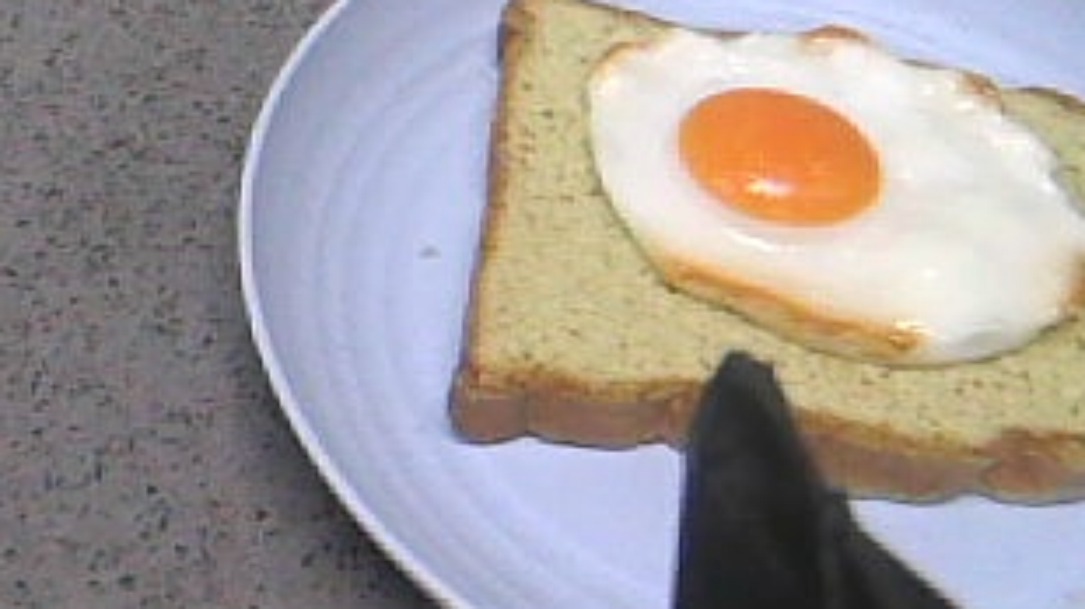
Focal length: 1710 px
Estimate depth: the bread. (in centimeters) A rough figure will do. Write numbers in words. thirty-three centimetres
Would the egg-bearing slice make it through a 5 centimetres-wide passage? no
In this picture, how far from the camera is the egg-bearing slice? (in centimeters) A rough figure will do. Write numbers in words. thirty-four centimetres
